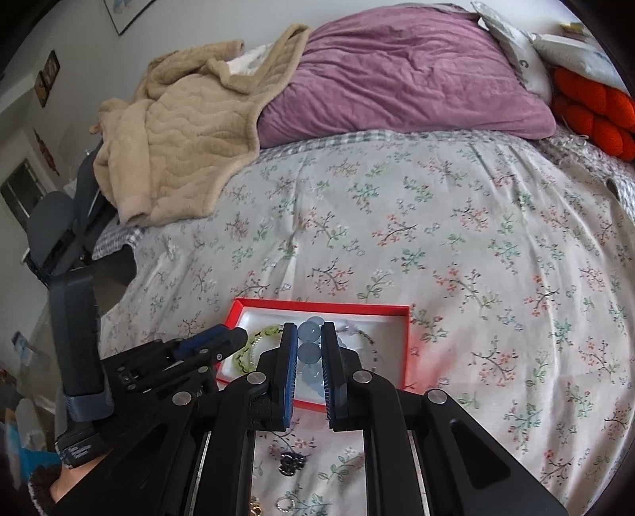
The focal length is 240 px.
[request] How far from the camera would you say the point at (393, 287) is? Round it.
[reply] Estimated at 27 cm.
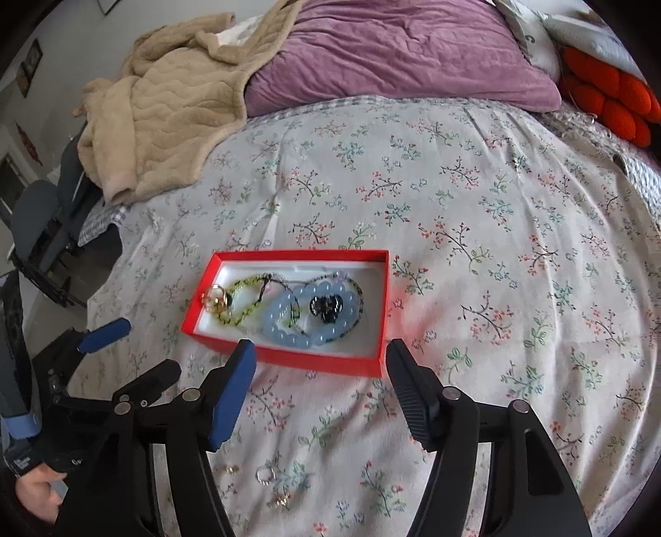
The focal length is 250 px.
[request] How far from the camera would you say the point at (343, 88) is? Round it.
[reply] Estimated at 45 cm.
